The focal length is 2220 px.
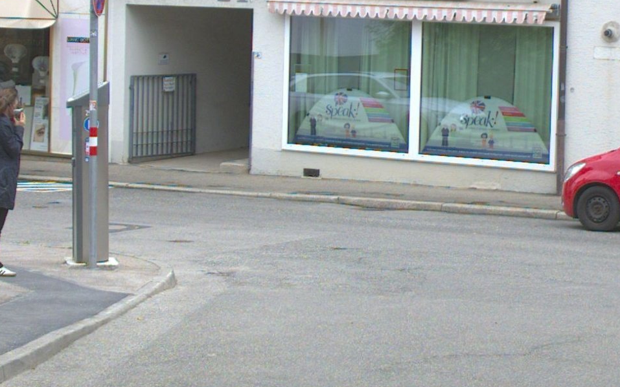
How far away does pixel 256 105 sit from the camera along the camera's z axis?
128ft

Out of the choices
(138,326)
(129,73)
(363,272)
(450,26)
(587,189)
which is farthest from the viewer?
(129,73)

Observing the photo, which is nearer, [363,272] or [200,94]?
[363,272]

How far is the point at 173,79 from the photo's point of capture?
37.0 meters

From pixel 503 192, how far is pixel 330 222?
4.73 metres

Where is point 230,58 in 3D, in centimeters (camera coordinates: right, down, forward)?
(-137, -231, 3824)

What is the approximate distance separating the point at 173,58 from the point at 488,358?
71.3 feet

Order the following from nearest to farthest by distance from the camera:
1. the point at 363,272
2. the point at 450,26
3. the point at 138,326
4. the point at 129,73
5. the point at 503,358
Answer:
the point at 503,358, the point at 138,326, the point at 363,272, the point at 450,26, the point at 129,73

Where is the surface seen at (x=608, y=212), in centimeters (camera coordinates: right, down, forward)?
(373, 24, 2775)

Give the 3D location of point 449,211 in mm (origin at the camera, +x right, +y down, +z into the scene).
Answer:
(1951, 245, 31056)

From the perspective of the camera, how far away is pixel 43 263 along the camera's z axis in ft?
74.3

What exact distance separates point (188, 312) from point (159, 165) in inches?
726

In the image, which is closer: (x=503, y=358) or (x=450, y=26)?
(x=503, y=358)

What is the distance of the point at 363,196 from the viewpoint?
32619mm

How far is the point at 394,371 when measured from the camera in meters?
14.5

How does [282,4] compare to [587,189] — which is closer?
[587,189]

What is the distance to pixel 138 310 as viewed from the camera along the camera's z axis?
17.9 meters

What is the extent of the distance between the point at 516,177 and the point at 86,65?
8.23 m

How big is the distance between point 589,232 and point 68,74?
12.0 metres

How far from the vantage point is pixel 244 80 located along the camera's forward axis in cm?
3868

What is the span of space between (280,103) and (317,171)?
1230mm

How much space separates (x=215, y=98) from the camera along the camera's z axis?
37901 mm

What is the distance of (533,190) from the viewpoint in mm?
32408
